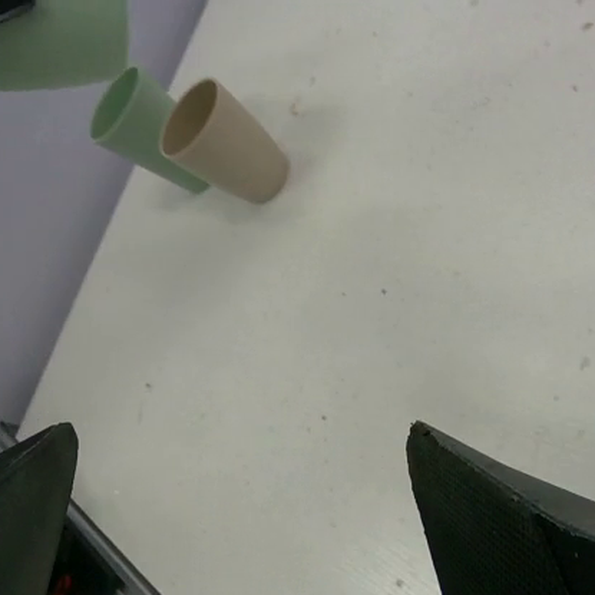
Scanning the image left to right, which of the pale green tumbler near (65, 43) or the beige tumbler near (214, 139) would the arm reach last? the beige tumbler
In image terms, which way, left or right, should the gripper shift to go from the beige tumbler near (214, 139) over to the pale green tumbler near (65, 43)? left
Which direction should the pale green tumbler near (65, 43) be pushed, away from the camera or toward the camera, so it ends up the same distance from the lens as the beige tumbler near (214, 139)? away from the camera
